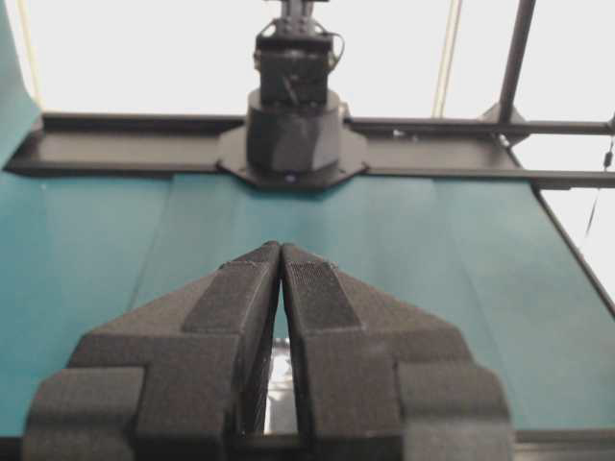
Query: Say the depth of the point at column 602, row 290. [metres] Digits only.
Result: 0.547
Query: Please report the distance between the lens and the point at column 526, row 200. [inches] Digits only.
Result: 27.5
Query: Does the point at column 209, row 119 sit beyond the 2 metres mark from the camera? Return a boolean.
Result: false
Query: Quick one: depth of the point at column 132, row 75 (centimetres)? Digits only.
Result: 91.6
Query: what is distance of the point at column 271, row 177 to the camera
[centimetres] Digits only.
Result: 68.0
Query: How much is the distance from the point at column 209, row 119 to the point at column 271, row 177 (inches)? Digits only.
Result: 7.4
